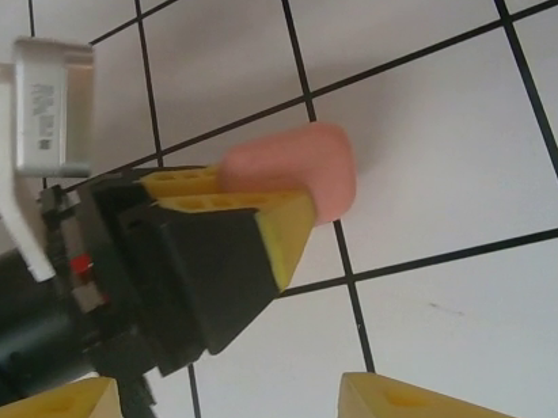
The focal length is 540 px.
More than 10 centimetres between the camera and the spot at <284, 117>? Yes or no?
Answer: Yes
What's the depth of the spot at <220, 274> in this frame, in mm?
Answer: 189 millimetres.
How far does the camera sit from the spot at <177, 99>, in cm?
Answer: 33.0 centimetres or so.
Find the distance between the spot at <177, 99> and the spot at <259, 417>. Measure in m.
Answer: ~0.191 metres
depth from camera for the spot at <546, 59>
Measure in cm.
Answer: I'd say 25.1 centimetres.
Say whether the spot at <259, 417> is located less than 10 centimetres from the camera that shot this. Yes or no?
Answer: No
